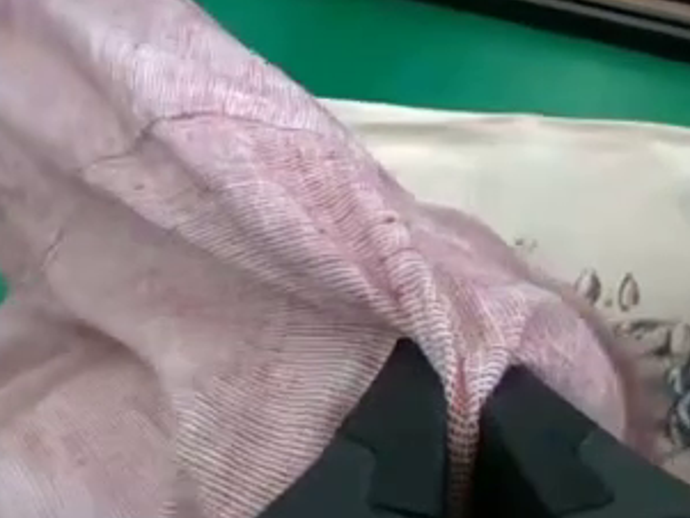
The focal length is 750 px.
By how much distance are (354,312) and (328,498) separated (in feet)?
0.16

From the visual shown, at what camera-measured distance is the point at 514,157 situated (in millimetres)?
408

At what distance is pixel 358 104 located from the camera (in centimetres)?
43.0

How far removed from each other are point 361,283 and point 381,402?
2.7cm

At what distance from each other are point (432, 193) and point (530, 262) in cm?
6.4

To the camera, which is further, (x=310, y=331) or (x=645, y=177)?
(x=645, y=177)

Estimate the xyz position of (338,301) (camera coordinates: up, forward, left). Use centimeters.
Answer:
(-0.6, 10.9, 0.1)

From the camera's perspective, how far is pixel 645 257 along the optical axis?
0.38 meters

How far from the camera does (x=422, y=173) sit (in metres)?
0.41

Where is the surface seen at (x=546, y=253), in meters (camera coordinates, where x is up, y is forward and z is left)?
(0.003, 0.377, -0.104)

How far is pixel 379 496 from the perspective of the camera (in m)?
0.06

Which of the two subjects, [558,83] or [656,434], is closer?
[656,434]

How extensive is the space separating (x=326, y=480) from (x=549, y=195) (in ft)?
1.16

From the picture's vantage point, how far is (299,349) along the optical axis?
4.59 inches

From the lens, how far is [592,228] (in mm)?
385

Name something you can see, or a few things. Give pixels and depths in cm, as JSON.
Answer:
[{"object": "shirt", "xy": [418, 338], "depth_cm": 9.7}, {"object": "tote bag", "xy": [592, 255], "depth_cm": 37.7}]

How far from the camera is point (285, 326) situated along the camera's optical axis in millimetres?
119

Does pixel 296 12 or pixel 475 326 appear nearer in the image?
pixel 475 326
